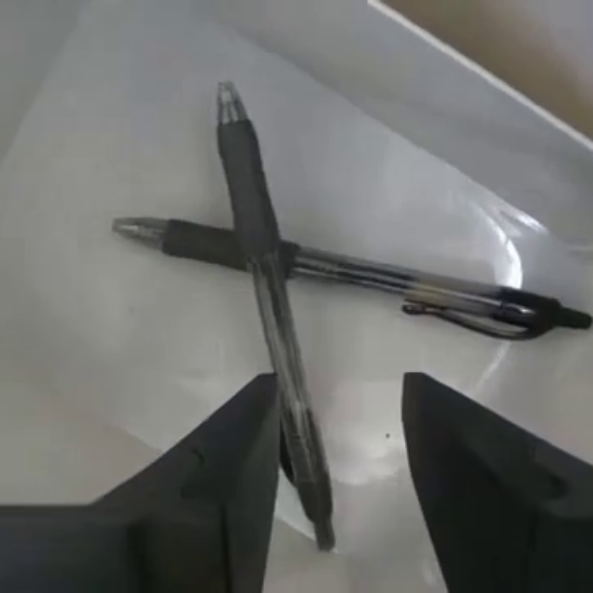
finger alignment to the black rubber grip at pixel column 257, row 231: 19 mm to the left and 22 mm up
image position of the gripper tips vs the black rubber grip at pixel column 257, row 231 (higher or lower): lower
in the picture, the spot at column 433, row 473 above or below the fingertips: below
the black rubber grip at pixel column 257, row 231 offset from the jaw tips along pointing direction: 48 mm
